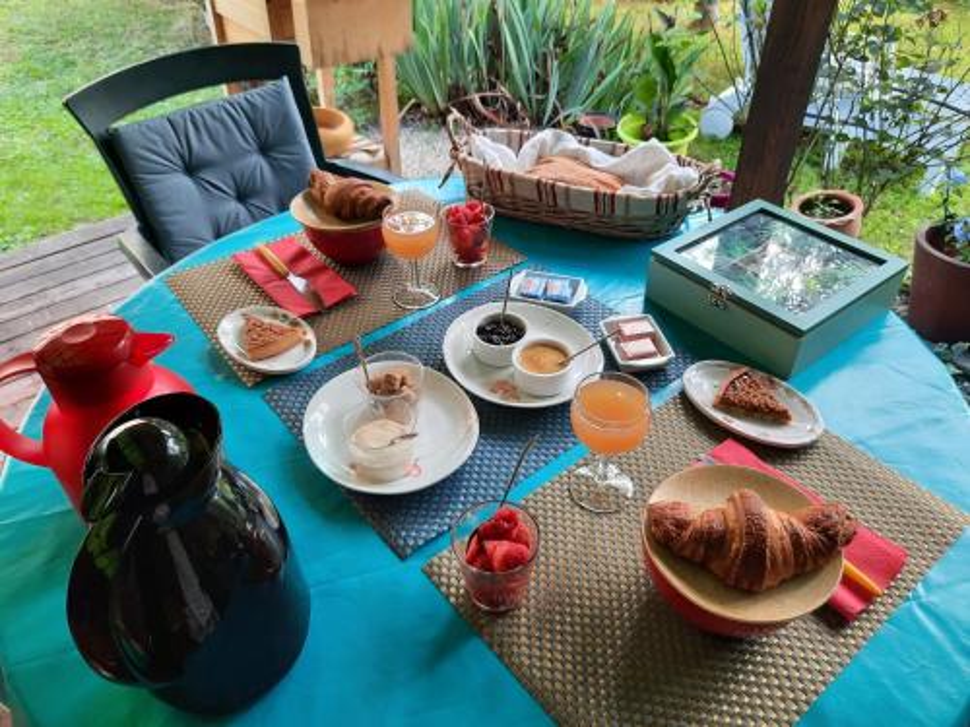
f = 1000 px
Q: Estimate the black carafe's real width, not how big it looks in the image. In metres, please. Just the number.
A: 0.160
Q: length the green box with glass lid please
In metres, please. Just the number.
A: 0.284
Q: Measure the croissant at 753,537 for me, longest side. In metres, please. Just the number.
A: 0.161
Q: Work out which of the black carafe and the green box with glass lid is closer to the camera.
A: black carafe
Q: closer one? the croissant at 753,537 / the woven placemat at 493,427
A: croissant
